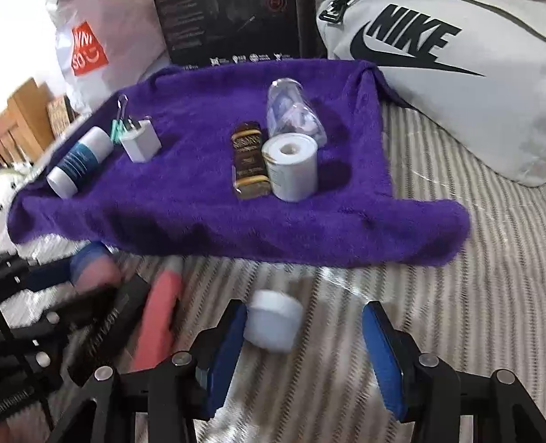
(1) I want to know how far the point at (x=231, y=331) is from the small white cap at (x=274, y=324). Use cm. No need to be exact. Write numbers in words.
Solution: two centimetres
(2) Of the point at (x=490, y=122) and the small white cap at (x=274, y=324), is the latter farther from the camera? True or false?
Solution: false
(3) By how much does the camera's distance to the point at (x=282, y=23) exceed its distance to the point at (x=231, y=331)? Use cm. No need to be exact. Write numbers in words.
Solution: eighteen centimetres
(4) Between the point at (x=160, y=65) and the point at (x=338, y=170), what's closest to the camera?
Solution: the point at (x=338, y=170)
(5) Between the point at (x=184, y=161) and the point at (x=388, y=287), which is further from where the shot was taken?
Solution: the point at (x=184, y=161)
